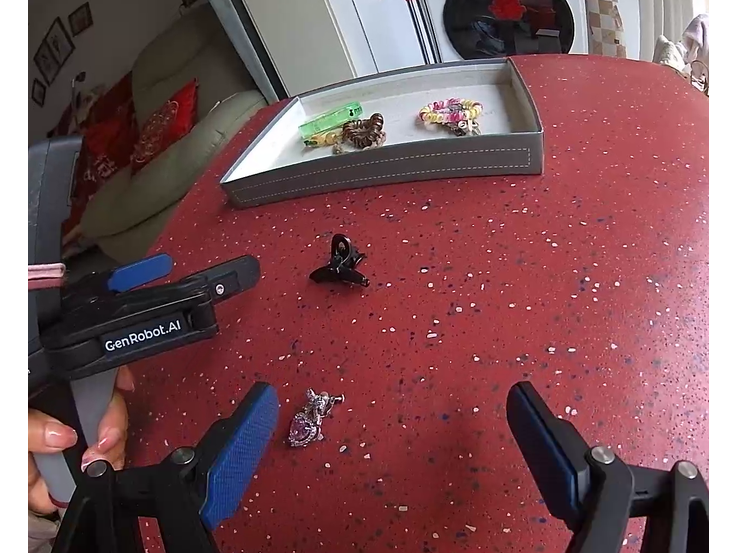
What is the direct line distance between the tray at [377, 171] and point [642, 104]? 32.5 cm
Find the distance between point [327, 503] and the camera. 13.1 cm
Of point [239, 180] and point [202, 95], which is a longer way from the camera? point [202, 95]
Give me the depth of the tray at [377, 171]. 25.6 cm
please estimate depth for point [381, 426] 14.9 cm
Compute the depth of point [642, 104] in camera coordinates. 24.8 cm
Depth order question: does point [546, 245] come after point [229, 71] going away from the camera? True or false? false
